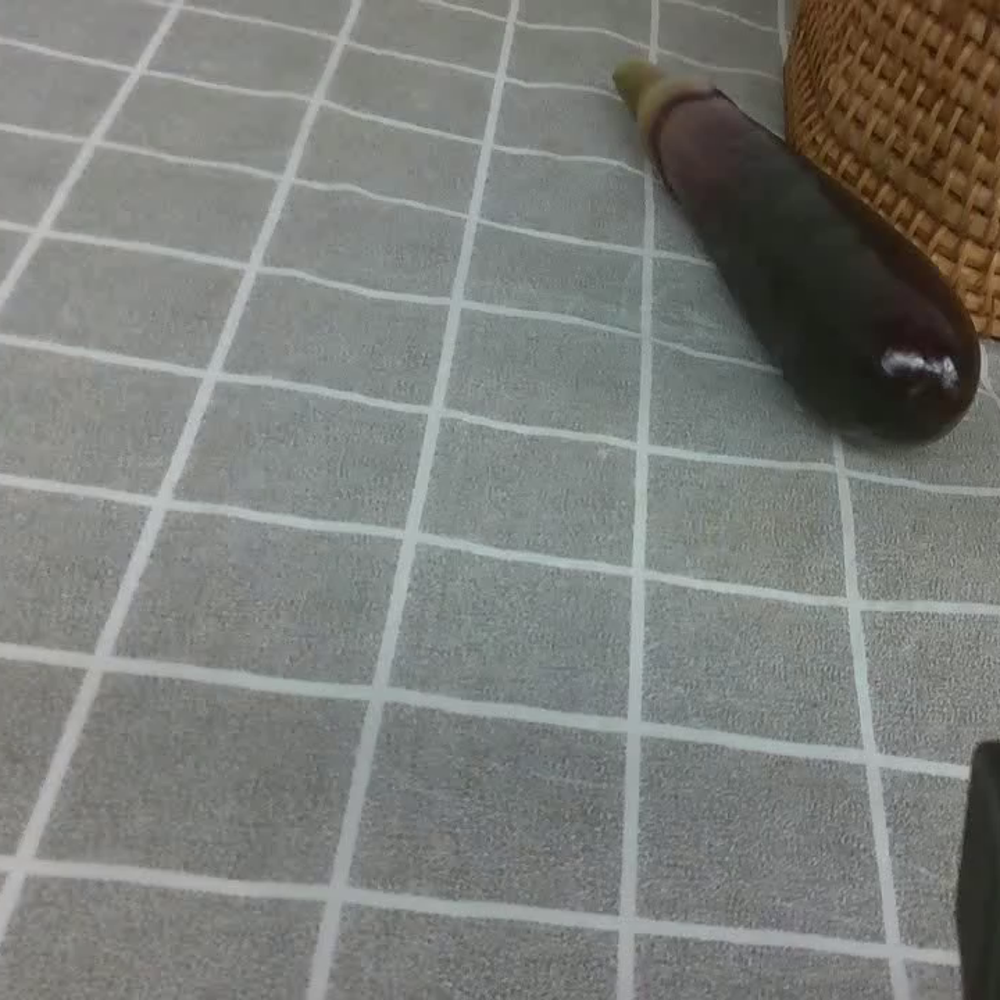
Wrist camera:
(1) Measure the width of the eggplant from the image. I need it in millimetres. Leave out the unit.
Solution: 40
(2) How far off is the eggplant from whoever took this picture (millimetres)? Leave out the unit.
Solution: 293
